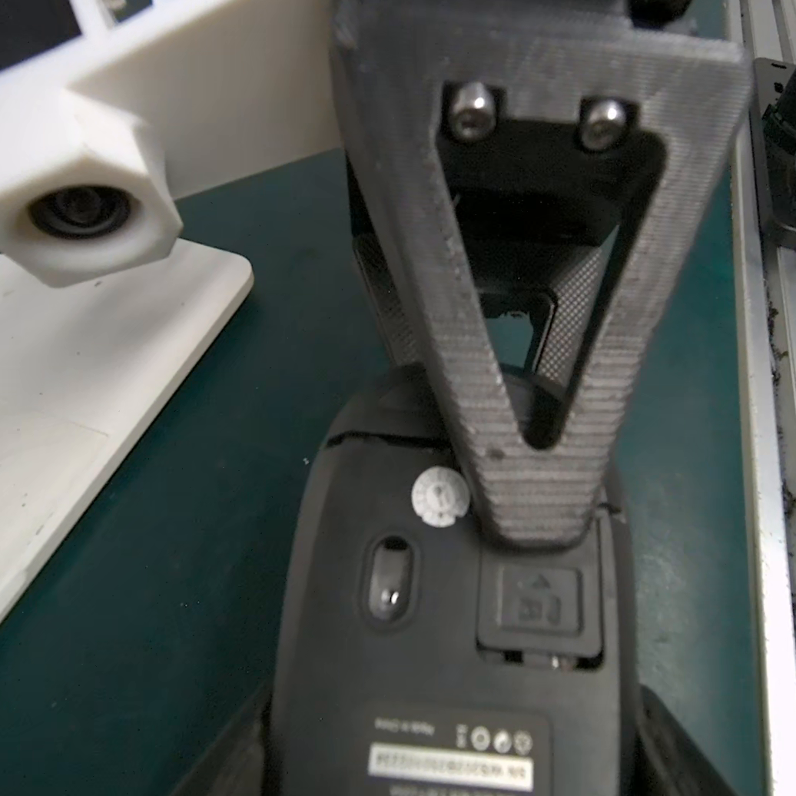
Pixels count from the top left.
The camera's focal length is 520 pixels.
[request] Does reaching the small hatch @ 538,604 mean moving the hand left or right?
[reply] Right.
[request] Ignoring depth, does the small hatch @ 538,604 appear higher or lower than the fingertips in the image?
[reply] Higher.
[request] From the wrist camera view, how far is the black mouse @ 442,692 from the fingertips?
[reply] 1.0 in.
